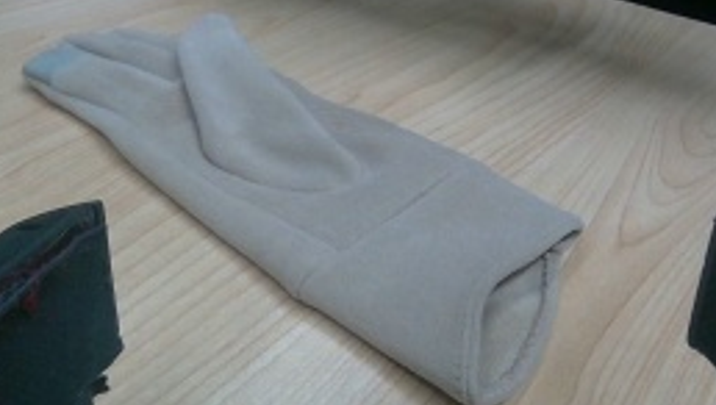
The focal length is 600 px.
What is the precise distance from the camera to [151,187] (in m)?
0.211

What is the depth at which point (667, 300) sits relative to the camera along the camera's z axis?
18.2cm

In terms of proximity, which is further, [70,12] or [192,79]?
[70,12]

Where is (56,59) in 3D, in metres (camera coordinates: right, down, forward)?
(-0.129, -0.061, 0.254)

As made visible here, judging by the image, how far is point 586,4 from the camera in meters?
0.385

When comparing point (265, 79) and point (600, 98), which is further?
point (600, 98)

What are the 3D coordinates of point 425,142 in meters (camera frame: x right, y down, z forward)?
(0.027, -0.024, 0.242)

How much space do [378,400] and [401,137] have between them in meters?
0.122

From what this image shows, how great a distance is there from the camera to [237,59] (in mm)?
250

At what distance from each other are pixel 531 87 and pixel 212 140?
155 mm

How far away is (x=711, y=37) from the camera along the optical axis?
349mm

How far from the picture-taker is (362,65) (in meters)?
0.297

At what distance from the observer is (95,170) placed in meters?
0.217

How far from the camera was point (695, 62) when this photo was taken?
0.321m

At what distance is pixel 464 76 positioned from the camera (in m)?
0.294

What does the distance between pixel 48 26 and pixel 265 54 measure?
0.121m

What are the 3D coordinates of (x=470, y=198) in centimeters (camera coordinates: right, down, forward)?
(4.0, -0.1, 21.6)

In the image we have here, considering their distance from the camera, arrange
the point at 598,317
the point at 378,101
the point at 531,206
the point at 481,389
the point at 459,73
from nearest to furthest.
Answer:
the point at 481,389 → the point at 598,317 → the point at 531,206 → the point at 378,101 → the point at 459,73

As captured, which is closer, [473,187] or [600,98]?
[473,187]

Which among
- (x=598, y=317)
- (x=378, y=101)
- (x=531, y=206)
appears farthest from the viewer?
(x=378, y=101)

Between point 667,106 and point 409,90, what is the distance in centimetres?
12.0

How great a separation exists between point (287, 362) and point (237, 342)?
0.015 metres

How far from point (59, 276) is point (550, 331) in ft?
0.436
